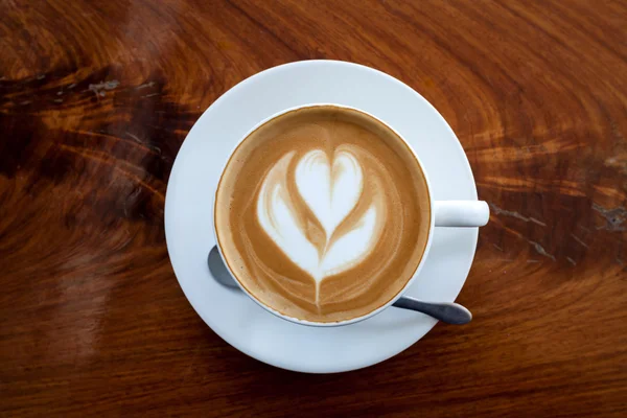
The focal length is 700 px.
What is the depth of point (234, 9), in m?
0.39
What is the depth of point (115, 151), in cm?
38.7
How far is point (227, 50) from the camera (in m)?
0.39
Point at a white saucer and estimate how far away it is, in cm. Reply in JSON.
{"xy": [205, 182], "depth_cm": 34.3}
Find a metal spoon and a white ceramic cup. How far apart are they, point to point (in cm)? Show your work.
Metal spoon: at (403, 301), depth ≈ 33.4 cm
White ceramic cup: at (437, 218), depth ≈ 31.7 cm
Difference in the image plane ≈ 4.2 cm
Depth difference = 33.4 - 31.7 = 1.7 cm
Total distance = √(difference in the image plane² + depth difference²) = √(4.2² + 1.7²) = 4.5 cm
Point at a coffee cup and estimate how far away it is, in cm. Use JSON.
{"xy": [328, 214], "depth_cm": 32.6}
